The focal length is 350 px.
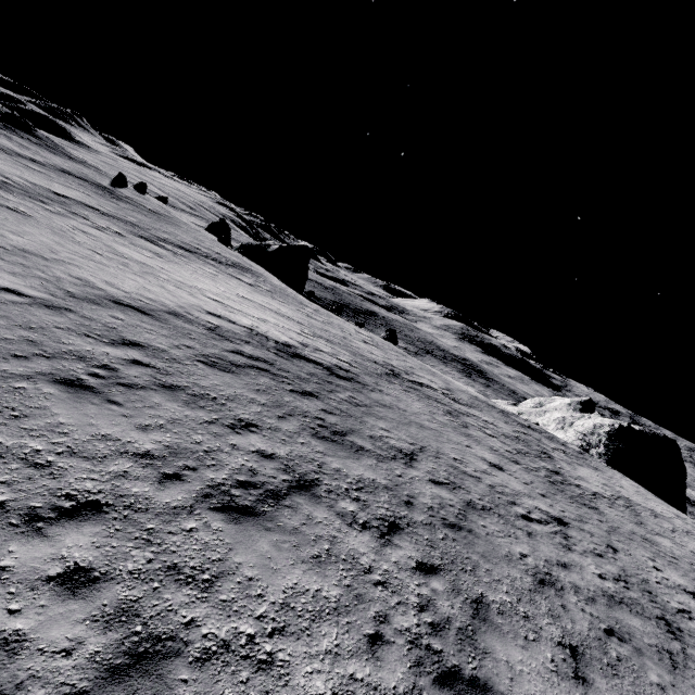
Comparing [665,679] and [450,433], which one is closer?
[665,679]

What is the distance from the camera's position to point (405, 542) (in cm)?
748

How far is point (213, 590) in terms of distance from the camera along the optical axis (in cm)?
460

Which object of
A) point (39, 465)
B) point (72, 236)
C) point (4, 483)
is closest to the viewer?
point (4, 483)

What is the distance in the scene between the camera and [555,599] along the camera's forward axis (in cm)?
823

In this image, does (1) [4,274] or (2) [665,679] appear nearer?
(2) [665,679]

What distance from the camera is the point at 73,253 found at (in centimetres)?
1405

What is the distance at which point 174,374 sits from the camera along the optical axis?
30.2ft

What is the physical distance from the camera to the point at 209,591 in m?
4.56

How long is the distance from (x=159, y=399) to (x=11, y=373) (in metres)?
2.52

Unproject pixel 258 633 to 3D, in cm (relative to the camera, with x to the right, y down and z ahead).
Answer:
(-112, 361, 438)

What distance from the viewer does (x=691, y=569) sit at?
15.1 m

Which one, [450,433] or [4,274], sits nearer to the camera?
[4,274]

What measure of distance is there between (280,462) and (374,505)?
2.42m

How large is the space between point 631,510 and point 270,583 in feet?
74.9

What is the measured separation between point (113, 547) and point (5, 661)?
1366mm

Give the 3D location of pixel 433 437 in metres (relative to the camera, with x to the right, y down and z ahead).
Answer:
(3.72, 3.87, 14.99)

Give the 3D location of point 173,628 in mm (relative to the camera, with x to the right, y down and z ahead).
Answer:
(-2003, 3227, 3994)

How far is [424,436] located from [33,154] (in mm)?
44493

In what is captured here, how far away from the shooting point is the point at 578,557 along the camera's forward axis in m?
11.0

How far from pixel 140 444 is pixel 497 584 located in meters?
8.03

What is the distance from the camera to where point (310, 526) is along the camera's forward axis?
654 cm

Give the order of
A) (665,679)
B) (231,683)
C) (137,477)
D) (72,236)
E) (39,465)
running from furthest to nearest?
1. (72,236)
2. (665,679)
3. (137,477)
4. (39,465)
5. (231,683)
